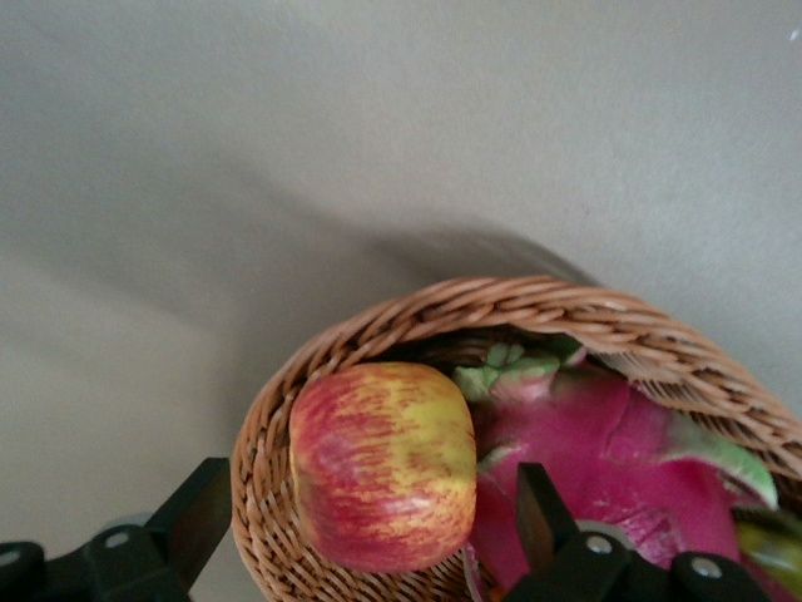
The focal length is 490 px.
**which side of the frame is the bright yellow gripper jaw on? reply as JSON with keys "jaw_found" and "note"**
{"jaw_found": false, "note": "No bright yellow jaw; both visible gripper jaws are black."}

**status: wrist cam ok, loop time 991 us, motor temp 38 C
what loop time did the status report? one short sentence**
The loop time is 991 us.

**What's the straight-line gap from fingertip to the oval brown wicker basket at (376, 332) (mm)? A rough figure will do. Digits only.**
55

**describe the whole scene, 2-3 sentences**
A brown wicker basket sits on a plain grey surface, holding a red and yellow apple and a pink dragon fruit with green-tipped scales. Part of another greenish item shows at the right edge. Two black gripper jaws reach in from the bottom, and a soft shadow falls on the surface to the left of and above the basket.

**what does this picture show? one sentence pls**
A black gripper is positioned over a wicker basket of fruit on a grey surface.

